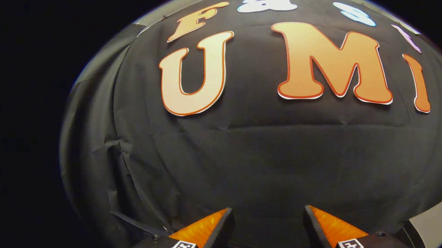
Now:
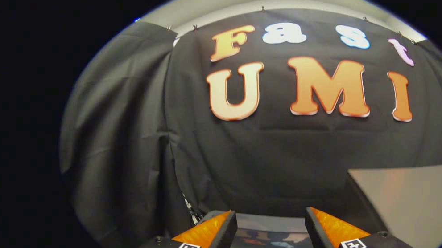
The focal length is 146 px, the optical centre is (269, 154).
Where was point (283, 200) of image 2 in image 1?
[274, 221]
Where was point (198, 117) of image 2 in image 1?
[151, 116]
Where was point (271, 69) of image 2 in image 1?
[246, 38]
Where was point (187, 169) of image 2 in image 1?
[149, 185]
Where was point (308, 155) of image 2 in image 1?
[308, 163]
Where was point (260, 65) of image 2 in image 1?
[229, 33]
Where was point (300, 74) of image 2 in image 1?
[291, 41]
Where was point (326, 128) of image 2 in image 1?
[336, 121]
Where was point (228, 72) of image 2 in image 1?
[185, 50]
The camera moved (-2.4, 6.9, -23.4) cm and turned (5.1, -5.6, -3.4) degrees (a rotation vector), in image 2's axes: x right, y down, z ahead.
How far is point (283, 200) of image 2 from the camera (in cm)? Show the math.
In image 1: (274, 221)
Lens distortion: too large to triangulate
Estimated depth: about 70.1 cm
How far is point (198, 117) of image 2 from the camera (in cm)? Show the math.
In image 1: (151, 116)
Lens distortion: too large to triangulate
Estimated depth: about 70.2 cm
